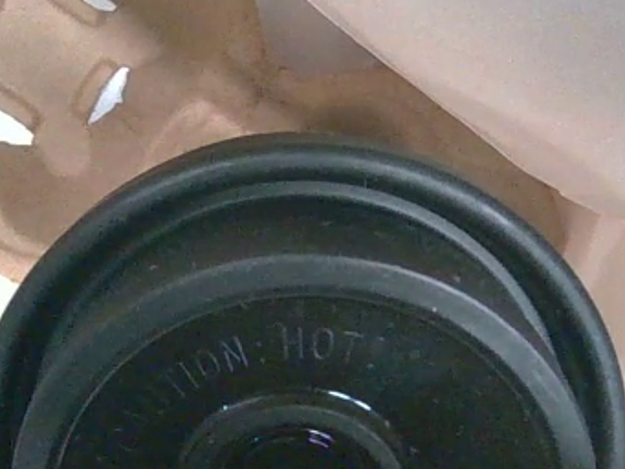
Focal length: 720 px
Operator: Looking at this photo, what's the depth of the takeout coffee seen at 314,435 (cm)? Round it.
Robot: ~8 cm.
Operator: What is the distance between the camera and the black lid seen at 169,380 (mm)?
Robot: ~79 mm.
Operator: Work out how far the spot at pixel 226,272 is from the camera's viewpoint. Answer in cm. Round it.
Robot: ~7 cm.
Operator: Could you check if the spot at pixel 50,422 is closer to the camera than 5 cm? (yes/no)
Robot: No.
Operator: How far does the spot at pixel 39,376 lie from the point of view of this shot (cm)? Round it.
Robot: ~9 cm.
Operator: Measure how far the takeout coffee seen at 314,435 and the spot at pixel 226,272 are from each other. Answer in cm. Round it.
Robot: ~2 cm.
